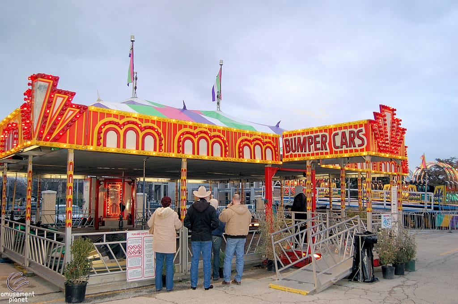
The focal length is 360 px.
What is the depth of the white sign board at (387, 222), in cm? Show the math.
Edge pixels: (386, 213), (386, 228)
Physical size ≈ 38.8 cm
Size in pixels = 228 − 213 = 15 px
Depth = focal length × physical size ÷ size in pixels = 360 × 38.8 ÷ 15 = 931.2 cm
